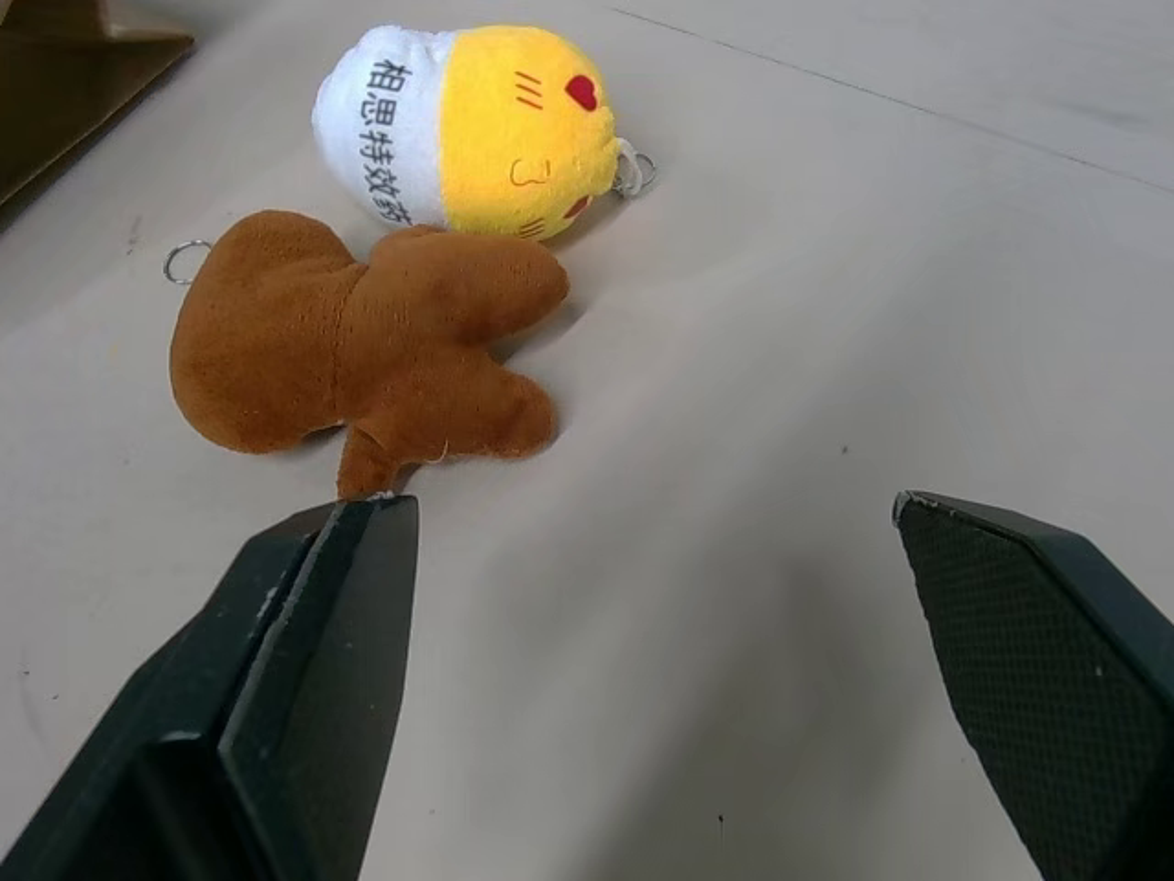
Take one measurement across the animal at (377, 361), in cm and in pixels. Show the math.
Physical span ~ 9.4 cm
Edges: (173, 340), (530, 378)
Apparent span = sqrt((530 - 173)**2 + (378 - 340)**2) = 359 px
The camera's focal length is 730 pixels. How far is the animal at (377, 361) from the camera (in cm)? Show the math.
Distance from the camera = focal length * physical span / apparent span = 730 * 9.4 / 359 = 19.1 cm
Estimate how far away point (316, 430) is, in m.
0.205
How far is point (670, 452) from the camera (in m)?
0.194
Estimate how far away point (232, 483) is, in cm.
20.0
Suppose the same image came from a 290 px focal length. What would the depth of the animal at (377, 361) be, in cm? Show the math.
Distance from the camera = focal length * physical span / apparent span = 290 * 9.4 / 359 = 7.6 cm
